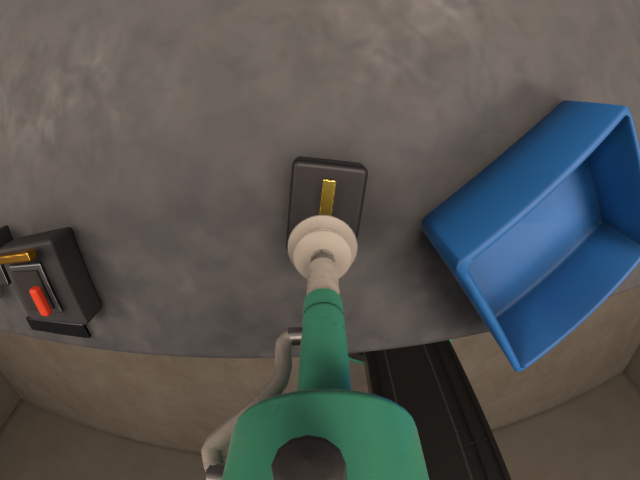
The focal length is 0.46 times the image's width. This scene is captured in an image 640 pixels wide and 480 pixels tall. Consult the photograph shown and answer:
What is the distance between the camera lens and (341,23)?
198 mm

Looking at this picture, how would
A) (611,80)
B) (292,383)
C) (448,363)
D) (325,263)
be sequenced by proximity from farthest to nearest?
(292,383), (448,363), (611,80), (325,263)

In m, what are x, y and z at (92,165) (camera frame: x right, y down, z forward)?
(-0.239, -0.078, 0.241)

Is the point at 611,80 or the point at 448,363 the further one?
the point at 448,363

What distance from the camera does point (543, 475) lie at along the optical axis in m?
1.237

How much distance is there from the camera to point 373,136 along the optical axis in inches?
9.34

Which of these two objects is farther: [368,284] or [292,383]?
[292,383]

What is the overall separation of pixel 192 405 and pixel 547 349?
192.2 centimetres

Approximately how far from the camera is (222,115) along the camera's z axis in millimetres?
229

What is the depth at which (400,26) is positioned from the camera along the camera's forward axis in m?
0.197

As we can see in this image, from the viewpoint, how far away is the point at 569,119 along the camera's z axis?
18.4 cm

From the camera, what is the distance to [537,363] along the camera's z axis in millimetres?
1451

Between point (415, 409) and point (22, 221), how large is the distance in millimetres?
876

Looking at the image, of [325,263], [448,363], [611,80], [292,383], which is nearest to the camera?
[325,263]

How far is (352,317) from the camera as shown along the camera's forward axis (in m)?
0.312

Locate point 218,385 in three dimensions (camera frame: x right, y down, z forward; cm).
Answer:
(-56.5, 80.9, 144.8)

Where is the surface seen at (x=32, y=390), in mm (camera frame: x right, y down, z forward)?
(-3079, 1612, 1792)

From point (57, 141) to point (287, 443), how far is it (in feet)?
1.221

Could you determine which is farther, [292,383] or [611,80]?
[292,383]

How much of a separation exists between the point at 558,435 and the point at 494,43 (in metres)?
2.837

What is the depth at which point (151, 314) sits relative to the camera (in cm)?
31.5

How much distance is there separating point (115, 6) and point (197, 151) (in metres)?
0.186

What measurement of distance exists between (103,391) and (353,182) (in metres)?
2.421
